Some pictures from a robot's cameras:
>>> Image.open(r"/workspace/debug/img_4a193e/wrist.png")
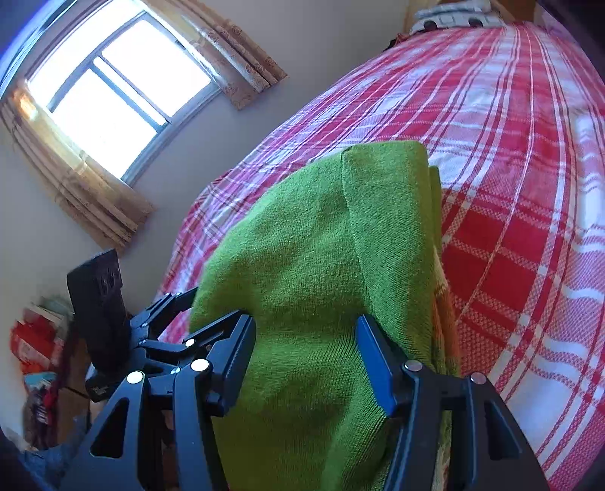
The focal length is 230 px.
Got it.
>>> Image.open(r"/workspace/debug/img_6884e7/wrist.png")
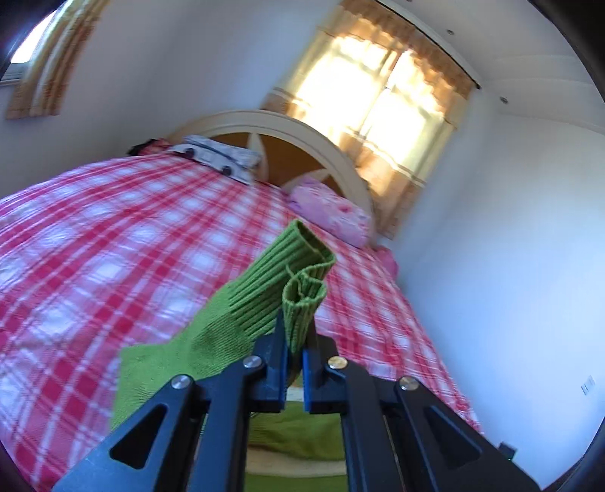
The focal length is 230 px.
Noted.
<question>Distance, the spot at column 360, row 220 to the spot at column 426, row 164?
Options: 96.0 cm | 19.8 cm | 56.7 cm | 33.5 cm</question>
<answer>96.0 cm</answer>
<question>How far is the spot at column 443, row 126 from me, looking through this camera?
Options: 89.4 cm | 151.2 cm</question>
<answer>151.2 cm</answer>
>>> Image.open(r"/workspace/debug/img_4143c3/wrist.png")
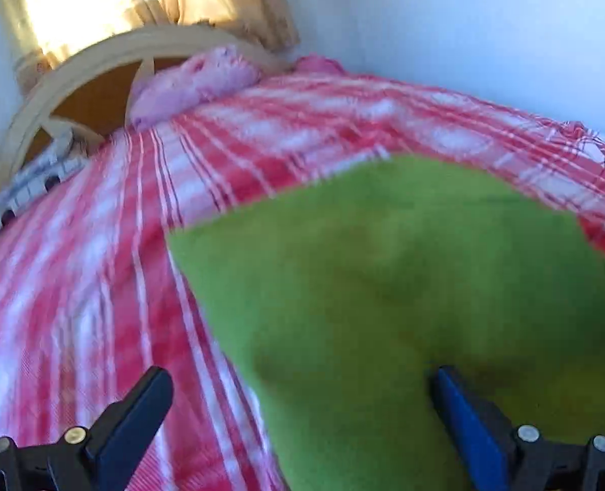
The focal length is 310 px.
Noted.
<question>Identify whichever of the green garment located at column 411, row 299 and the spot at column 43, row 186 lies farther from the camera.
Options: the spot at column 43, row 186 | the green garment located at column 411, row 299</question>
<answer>the spot at column 43, row 186</answer>
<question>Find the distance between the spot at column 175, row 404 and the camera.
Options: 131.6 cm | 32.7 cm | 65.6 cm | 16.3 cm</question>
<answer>16.3 cm</answer>
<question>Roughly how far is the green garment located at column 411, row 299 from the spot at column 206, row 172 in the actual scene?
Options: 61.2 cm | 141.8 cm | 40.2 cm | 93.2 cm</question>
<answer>40.2 cm</answer>
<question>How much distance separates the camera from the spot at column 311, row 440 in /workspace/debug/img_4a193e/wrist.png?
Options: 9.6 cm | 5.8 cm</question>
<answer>9.6 cm</answer>
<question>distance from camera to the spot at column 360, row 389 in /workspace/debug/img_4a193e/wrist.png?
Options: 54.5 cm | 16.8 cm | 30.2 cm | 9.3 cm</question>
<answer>9.3 cm</answer>
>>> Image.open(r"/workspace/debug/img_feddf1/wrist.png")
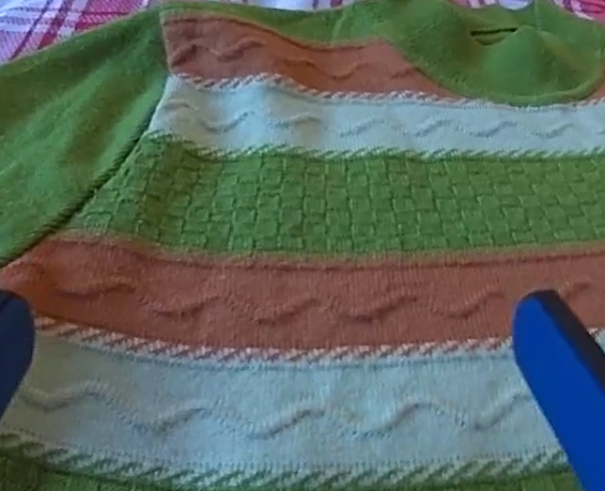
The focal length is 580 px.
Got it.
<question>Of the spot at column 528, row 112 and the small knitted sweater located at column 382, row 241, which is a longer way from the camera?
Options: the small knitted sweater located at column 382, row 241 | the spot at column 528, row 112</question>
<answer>the spot at column 528, row 112</answer>
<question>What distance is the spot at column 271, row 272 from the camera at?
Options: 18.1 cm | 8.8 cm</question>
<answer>18.1 cm</answer>
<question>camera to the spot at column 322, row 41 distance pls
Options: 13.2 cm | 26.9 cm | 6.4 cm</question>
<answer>26.9 cm</answer>
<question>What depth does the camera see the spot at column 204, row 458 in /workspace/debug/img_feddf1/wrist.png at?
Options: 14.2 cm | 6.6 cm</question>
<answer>14.2 cm</answer>
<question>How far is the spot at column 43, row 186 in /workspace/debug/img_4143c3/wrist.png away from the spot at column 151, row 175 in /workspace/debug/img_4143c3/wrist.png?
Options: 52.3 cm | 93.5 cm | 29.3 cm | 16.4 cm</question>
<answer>93.5 cm</answer>
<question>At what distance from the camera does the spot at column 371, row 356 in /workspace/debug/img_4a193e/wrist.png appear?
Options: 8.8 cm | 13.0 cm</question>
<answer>8.8 cm</answer>
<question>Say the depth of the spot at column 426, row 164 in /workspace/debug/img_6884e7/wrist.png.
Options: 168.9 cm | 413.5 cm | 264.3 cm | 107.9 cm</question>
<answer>168.9 cm</answer>
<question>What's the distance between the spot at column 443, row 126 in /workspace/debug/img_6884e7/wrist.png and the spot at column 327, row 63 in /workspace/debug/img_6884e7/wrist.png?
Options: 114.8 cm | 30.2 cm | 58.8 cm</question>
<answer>114.8 cm</answer>
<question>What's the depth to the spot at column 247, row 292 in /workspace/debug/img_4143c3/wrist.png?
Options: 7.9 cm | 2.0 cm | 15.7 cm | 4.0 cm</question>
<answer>15.7 cm</answer>
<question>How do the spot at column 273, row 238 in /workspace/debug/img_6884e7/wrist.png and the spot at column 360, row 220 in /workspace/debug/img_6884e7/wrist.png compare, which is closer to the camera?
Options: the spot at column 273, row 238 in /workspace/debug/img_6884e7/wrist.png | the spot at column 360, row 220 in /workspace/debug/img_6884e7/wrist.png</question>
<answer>the spot at column 273, row 238 in /workspace/debug/img_6884e7/wrist.png</answer>
